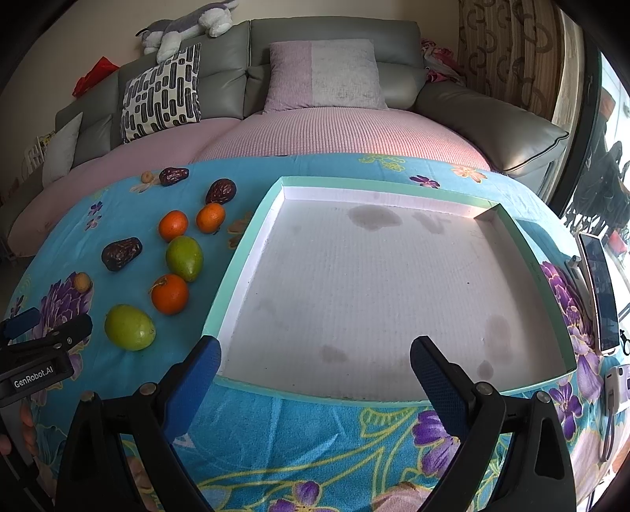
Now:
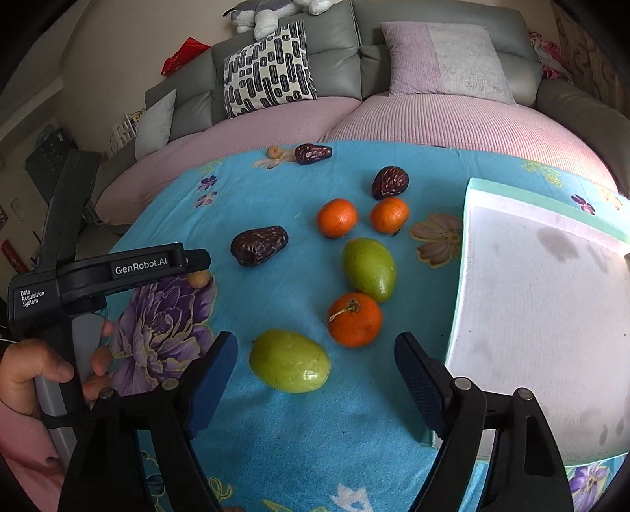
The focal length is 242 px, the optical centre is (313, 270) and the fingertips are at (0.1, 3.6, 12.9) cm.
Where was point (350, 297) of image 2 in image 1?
[163, 276]
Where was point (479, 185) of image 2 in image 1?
[289, 181]
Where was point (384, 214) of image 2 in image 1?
[202, 217]
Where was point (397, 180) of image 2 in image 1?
[223, 190]
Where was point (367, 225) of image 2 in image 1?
[195, 228]
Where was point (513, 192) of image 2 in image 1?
[325, 181]
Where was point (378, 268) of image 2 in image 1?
[184, 255]
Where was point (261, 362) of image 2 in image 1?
[109, 328]
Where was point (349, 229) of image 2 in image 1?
[180, 233]
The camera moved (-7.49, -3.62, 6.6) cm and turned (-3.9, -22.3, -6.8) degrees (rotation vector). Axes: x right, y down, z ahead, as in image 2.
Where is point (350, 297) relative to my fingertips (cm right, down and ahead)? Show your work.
Same point in image 1: (163, 276)
Lens distortion: too large to triangulate
Depth by eye ≈ 15.1 cm
Right of the camera = (x - centre x) * depth / focal length = (350 - 313) * 15.1 / 242 = 2.3 cm
Down from the camera = (y - centre y) * depth / focal length = (297 - 270) * 15.1 / 242 = 1.7 cm
From the fingertips = (right, down, depth) - fingertips = (2.3, 1.7, 15.1) - (0.1, 3.6, 12.9) = (2.2, -1.9, 2.2) cm
Between the fingers? no
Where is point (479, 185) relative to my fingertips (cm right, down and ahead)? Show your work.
Same point in image 1: (289, 181)
Lens distortion: too large to triangulate
Depth by eye ≈ 18.5 cm
Right of the camera ≈ 16.3 cm
Down from the camera ≈ -8.4 cm
From the fingertips = (right, down, depth) - fingertips = (16.3, -8.4, 18.5) - (0.1, 3.6, 12.9) = (16.2, -12.0, 5.6) cm
Between the fingers? no
